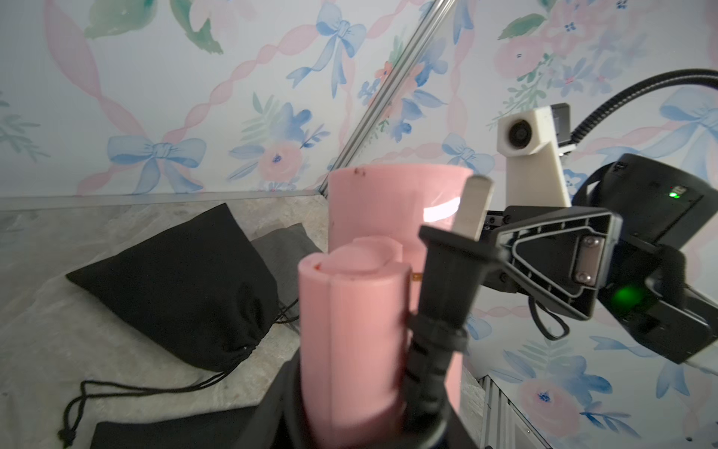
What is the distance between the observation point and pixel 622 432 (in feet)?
1.835

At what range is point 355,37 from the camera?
1.787 ft

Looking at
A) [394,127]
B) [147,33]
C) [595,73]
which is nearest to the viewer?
[147,33]

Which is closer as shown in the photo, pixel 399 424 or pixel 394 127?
pixel 399 424

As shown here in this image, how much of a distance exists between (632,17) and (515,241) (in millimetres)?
648

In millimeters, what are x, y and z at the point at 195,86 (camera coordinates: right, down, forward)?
(-253, -212, 400)

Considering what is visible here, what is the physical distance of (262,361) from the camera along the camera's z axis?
0.372 m

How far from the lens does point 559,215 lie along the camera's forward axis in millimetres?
147

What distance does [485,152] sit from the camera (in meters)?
0.628

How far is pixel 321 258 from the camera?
76mm

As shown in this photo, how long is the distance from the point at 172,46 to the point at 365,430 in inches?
18.67

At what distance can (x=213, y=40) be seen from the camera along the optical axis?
37.4 centimetres

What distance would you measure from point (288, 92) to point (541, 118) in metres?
0.487

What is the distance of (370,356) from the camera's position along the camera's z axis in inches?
2.57

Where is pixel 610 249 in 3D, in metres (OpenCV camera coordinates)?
(0.154, 0.011, 0.150)

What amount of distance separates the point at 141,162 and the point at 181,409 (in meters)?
0.363

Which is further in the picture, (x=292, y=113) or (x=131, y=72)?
(x=292, y=113)

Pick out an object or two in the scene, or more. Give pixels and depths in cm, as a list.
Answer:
- filled black drawstring pouch [186,280]: 30.7 cm
